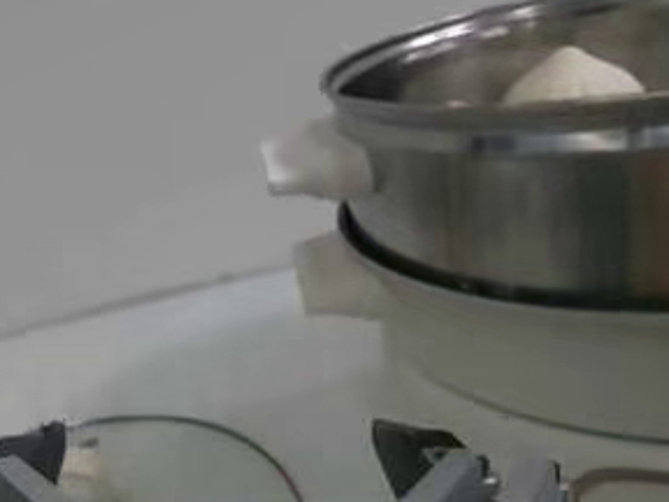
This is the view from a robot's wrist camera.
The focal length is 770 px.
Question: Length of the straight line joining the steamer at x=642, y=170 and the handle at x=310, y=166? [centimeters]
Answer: 13.3cm

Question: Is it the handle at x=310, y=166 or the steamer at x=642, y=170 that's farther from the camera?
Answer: The handle

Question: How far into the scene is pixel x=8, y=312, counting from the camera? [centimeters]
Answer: 67.7cm

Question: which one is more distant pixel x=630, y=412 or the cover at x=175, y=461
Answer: The cover at x=175, y=461

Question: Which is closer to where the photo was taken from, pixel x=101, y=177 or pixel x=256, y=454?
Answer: Pixel x=256, y=454

